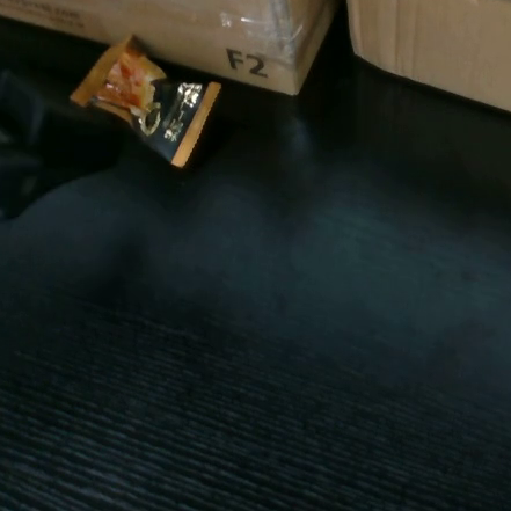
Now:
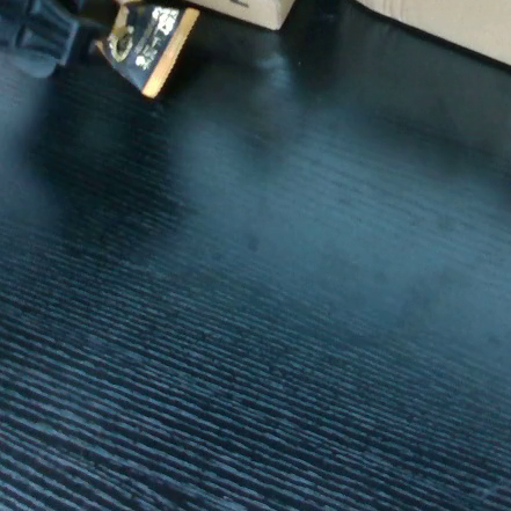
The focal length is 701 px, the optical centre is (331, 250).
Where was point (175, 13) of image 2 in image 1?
[199, 87]
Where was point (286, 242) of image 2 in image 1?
[314, 300]
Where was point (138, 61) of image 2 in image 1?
[166, 135]
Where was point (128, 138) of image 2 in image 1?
[159, 207]
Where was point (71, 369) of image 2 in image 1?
[114, 433]
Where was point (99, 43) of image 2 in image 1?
[128, 119]
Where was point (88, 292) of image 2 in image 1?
[127, 358]
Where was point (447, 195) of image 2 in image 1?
[468, 245]
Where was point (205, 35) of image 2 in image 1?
[227, 105]
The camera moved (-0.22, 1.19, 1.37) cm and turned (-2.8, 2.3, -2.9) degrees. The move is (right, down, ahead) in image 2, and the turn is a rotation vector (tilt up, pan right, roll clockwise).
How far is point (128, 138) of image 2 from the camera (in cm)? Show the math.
Match in image 1: (159, 207)
Lens distortion: small
Corrected for the turn = (159, 207) rotated by (2.8, -2.3, 2.9) degrees = (131, 162)
Parallax in y = 162 - 138 = 24 px
Pixels from centre = 162 - 250 = -88 px
Depth = (focal length × move down - pixels from centre × move ahead) / parallax = (701 × 1.19 - (-88) × 1.37) / 24 = (834.19 - (-120.56)) / 24 = 954.75 / 24 = 39.8 cm
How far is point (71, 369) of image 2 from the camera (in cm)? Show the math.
Match in image 1: (114, 433)
Lens distortion: small
Corrected for the turn = (114, 433) rotated by (2.8, -2.3, 2.9) degrees = (77, 387)
Parallax in y = 387 - 369 = 18 px
Pixels from centre = 387 - 250 = 137 px
Depth = (focal length × move down - pixels from centre × move ahead) / parallax = (701 × 1.19 - 137 × 1.37) / 18 = (834.19 - 187.69) / 18 = 646.5 / 18 = 35.9 cm
